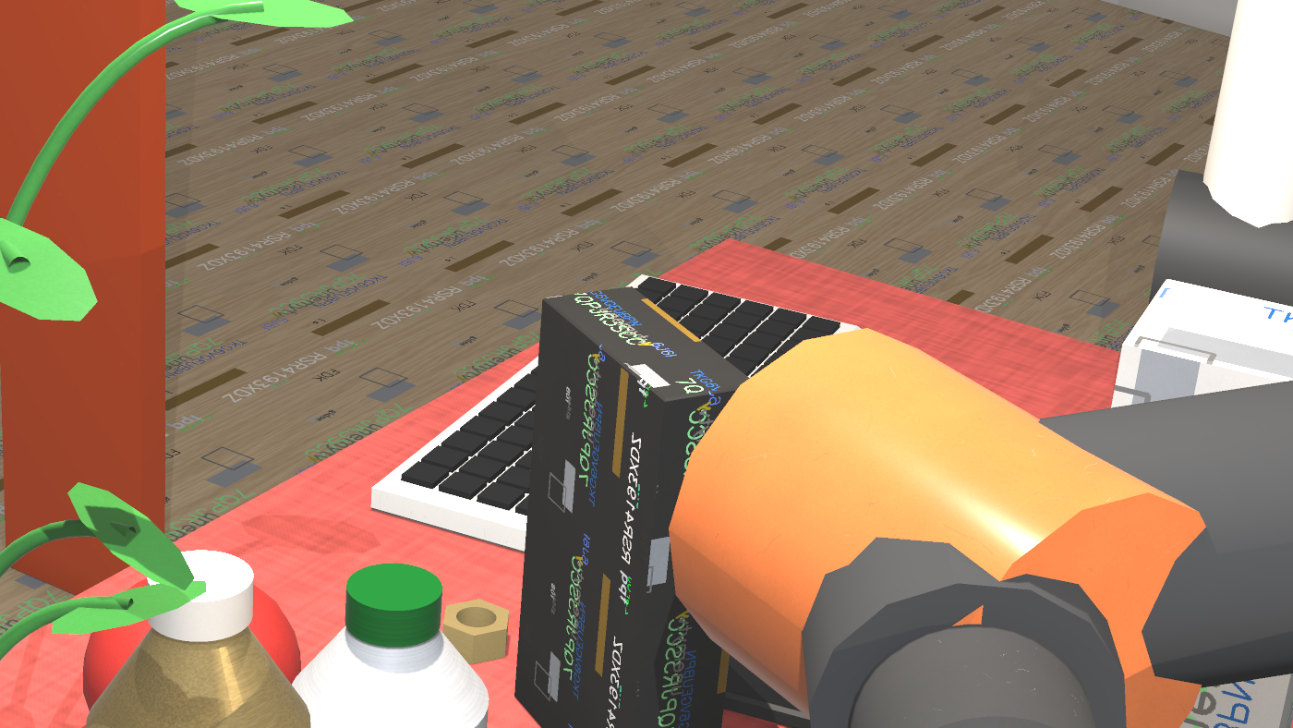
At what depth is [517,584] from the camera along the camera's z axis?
3.358 feet

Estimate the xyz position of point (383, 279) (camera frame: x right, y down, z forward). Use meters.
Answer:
(-0.348, -0.112, 3.170)

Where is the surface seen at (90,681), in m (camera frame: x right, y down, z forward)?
(-0.197, 0.113, 0.850)

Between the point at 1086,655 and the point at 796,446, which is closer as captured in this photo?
the point at 1086,655

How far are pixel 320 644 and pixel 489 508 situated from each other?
0.12m

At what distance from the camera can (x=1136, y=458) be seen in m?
0.65

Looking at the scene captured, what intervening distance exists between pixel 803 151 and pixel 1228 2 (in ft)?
4.12

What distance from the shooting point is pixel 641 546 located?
829 millimetres

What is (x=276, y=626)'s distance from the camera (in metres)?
0.86

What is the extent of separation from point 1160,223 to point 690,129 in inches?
29.87

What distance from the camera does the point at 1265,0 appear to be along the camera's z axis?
100.3 cm

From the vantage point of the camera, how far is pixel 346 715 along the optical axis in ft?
2.43

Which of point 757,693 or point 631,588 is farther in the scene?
point 757,693

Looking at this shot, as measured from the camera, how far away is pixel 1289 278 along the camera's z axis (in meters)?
1.02

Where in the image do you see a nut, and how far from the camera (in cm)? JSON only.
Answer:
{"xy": [477, 630], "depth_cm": 95.9}

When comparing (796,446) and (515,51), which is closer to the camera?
(796,446)

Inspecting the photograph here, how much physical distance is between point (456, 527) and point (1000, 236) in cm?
254.6

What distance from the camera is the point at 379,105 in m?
3.83
